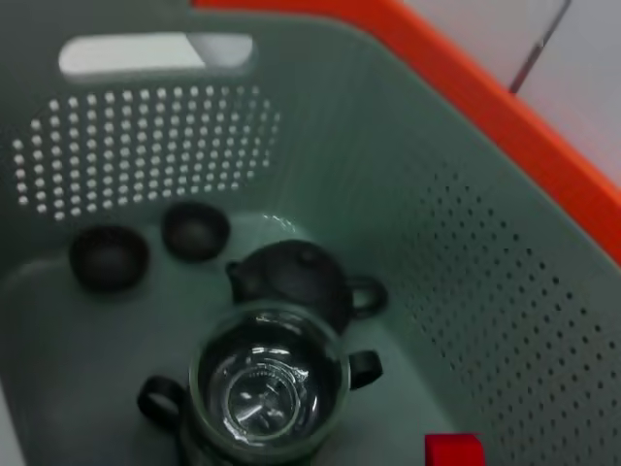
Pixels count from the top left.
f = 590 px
By my estimate, the dark teapot at 302,277 is 37.8cm from the camera.
By my estimate, pixel 317,304 is 37.6cm from the camera.
By my estimate, pixel 388,138 is 38.5cm from the camera.
By my estimate, pixel 34,92 is 30.0cm from the camera.
By my estimate, pixel 266,63 is 36.2cm from the camera.
By my estimate, pixel 136,232 is 40.8cm from the camera.
In the real scene, pixel 34,92 and the dark teapot at 302,277 are separated by 18.3cm, point to point.
In this image, the depth of pixel 527,138 is roughly 31.1cm.
